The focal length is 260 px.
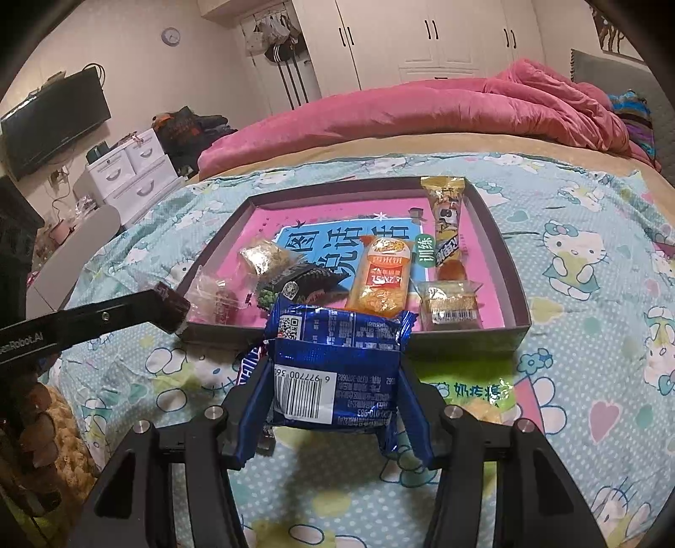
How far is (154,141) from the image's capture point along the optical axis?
1110 mm

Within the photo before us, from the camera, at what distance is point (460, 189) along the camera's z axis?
0.627ft

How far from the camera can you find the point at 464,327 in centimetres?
14.8

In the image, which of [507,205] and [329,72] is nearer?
[507,205]

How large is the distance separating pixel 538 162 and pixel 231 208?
58.5 centimetres

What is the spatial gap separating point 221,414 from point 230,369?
5.30 inches

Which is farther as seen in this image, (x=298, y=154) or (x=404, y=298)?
(x=298, y=154)

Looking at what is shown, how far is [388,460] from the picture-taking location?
129 millimetres

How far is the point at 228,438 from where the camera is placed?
0.220 ft

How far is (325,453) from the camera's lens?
0.14 metres

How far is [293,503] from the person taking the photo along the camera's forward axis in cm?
12.0

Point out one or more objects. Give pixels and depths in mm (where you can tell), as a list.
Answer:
- green snack bag (464, 394): 143 mm
- TV (55, 122)
- yellow bar (447, 224): 181 mm
- blue snack packet (338, 363): 102 mm
- shallow dark box (502, 236)
- orange packet (382, 274): 191 mm

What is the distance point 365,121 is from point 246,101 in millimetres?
2916

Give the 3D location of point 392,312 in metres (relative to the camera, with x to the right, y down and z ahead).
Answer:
(0.038, 0.012, 0.171)

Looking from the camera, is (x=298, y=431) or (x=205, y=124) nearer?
(x=298, y=431)

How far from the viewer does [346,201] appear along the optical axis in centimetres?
33.1

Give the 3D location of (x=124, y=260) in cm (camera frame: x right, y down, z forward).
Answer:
(-42.5, -7.1, 39.4)

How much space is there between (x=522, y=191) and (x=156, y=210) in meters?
0.70
